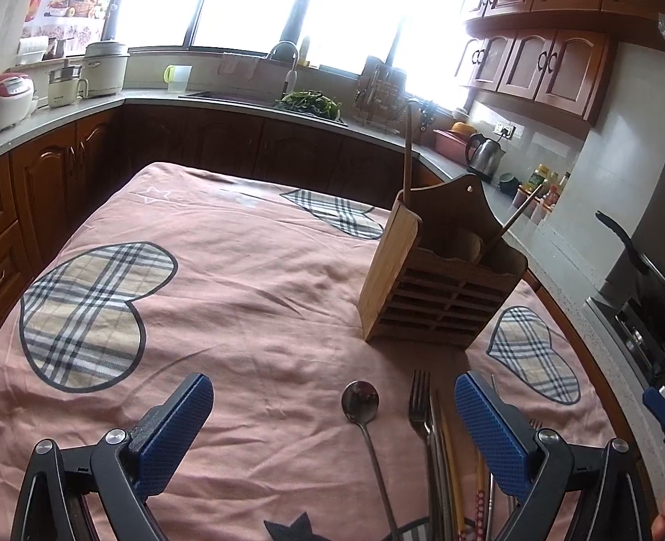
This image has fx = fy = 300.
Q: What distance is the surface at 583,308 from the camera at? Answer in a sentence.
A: The depth is 44.8 cm.
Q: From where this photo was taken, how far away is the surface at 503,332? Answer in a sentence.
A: I'd estimate 38.4 cm.
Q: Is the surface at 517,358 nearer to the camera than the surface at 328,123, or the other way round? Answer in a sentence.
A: The surface at 517,358 is the nearer one.
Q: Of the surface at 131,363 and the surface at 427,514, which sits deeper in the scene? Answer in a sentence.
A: The surface at 131,363 is more distant.
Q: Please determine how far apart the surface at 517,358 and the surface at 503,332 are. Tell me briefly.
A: About 4.7 cm, straight-line.
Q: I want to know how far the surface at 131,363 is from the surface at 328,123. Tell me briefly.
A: Somewhere around 120.7 cm.
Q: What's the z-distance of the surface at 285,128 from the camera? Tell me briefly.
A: Maybe 116.8 cm.
